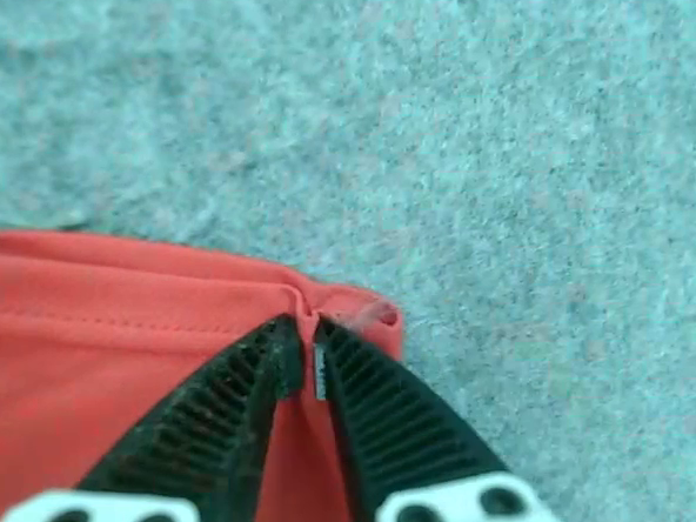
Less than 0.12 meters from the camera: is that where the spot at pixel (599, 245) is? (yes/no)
no
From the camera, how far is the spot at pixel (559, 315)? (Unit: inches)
5.9 inches
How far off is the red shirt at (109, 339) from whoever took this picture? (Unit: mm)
118 millimeters
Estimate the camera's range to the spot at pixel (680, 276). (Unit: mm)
159 millimeters
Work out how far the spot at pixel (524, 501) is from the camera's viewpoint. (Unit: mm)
77 millimeters
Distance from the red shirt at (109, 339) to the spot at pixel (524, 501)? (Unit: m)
0.090 meters
